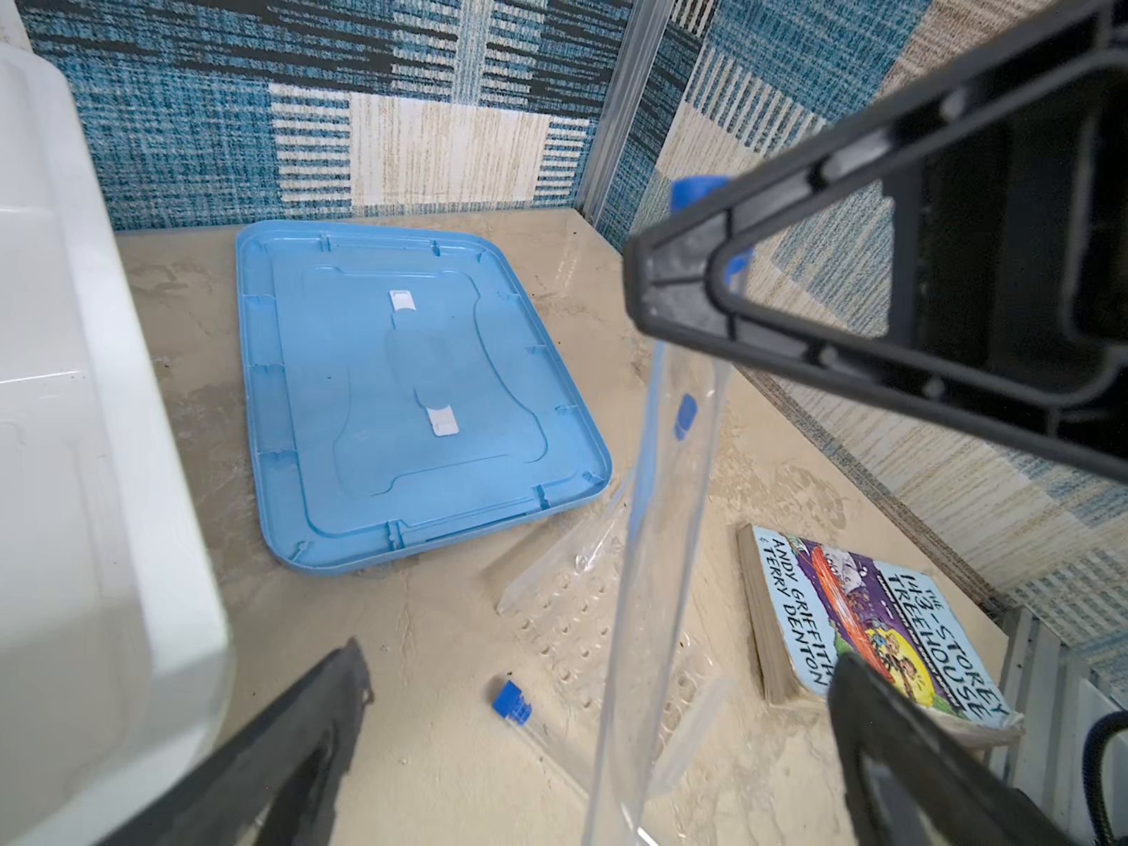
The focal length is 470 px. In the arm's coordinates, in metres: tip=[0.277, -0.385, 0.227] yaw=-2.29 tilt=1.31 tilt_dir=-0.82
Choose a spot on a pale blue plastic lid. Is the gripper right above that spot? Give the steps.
Pale blue plastic lid: at (416, 367)
Going straight down, the gripper lands at: (447, 845)
Error right in the picture: about -0.090 m
Error up in the picture: about 0.283 m
Picture right, in the arm's axes = (cos(yaw), sin(yaw)) = (cos(-2.29), sin(-2.29)) = (-0.659, -0.752)
Picture up, in the arm's axes = (-sin(yaw), cos(yaw)) = (0.752, -0.659)
Move = error right * picture right + error up * picture up = -0.090 * (-0.659, -0.752) + 0.283 * (0.752, -0.659) = (0.272, -0.119) m
New position = tip + move = (0.277, -0.385) + (0.272, -0.119) = (0.549, -0.504) m
Length of the move = sqrt(0.272^2 + (-0.119)^2) = 0.297 m
Lined up (within 0.02 m)? 0.297 >= 0.02, so no
